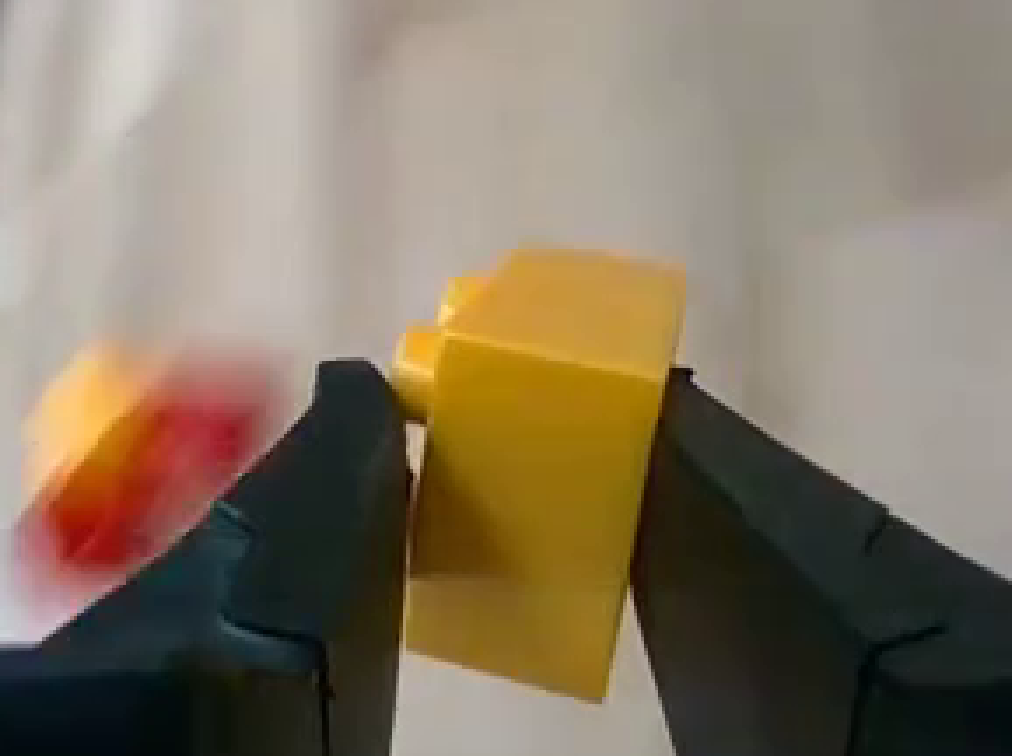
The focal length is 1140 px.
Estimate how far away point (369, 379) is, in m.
0.101
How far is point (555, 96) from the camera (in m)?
0.301
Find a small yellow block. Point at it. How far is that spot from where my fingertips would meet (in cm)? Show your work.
Where the fingertips would meet: pixel (521, 415), depth ≈ 11.0 cm
Small yellow block: pixel (537, 463), depth ≈ 9.4 cm
Ahead = object depth − fingertip depth = 9.4 − 11.0 = -1.6 cm
Right of the fingertips ≈ 0.0 cm
Down from the fingertips ≈ 0.1 cm
Distance = √(ahead² + right² + down²) = √((-1.6)² + 0.0² + 0.1²) = 1.6 cm
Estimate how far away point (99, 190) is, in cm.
42.1
